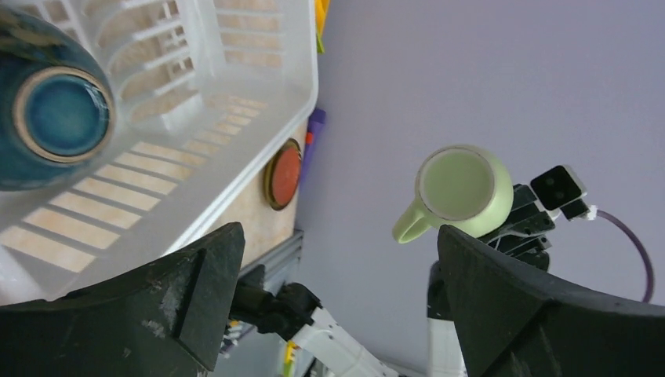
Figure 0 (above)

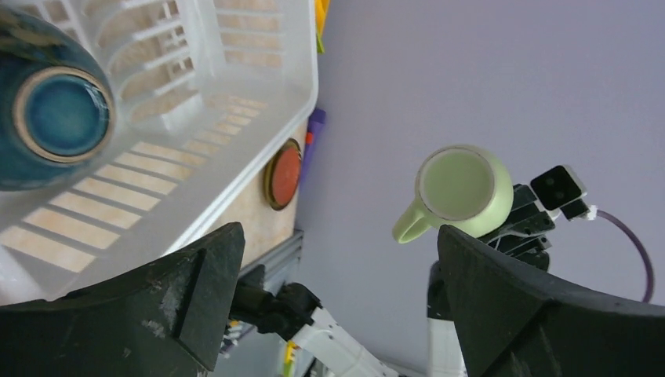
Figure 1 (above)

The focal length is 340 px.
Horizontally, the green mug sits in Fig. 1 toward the right.
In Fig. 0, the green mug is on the right.
